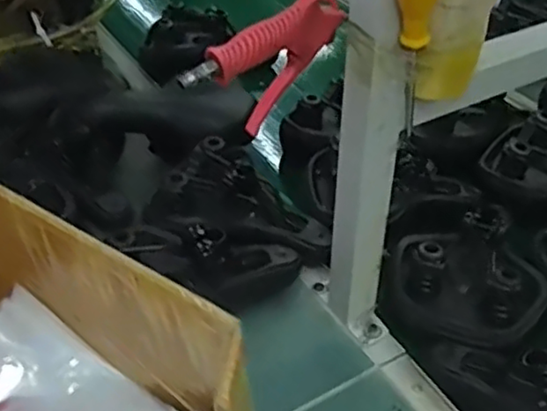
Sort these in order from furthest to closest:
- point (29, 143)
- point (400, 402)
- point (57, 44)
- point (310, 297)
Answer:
point (57, 44) → point (29, 143) → point (310, 297) → point (400, 402)

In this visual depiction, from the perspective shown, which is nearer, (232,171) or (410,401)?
(410,401)

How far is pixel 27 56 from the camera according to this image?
1.138 m

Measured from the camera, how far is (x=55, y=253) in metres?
0.614

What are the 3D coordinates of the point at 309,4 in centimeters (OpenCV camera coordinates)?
(2.8, -15.8, 51.6)

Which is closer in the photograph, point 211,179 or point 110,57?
point 211,179

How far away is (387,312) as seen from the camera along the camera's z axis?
76.5 cm

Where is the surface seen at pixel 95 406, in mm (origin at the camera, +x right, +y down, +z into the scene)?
(-168, 190, 624)

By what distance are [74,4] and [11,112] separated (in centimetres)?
29.7

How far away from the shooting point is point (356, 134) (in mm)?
608

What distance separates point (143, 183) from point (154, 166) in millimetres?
34

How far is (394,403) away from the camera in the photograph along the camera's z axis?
0.686 m

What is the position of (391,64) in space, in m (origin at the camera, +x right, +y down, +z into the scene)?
(0.100, -0.119, 0.553)

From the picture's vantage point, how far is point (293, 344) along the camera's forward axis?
756mm

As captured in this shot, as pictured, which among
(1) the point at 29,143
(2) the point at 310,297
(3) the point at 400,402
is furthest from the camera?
(1) the point at 29,143

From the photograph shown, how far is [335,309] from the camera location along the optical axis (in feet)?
2.508

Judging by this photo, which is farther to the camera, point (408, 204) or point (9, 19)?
point (9, 19)

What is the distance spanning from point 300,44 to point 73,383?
0.411m

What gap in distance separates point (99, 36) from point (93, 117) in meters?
0.334

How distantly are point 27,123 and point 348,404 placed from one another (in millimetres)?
616

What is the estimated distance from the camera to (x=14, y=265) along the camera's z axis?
754 mm

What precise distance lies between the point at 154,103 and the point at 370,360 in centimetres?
48.0

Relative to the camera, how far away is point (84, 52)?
1195 millimetres
